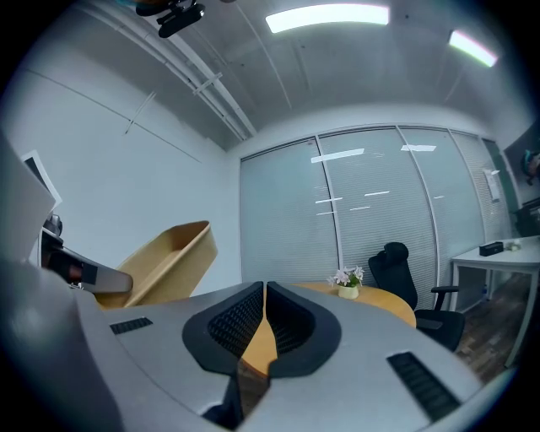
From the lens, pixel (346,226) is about 112cm away.
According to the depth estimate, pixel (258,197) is 151cm from the camera.
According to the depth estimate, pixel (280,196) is 141cm from the camera.
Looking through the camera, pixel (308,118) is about 142cm away.
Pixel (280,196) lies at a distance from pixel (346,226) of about 76cm.
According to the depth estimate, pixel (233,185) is 164cm from the camera.
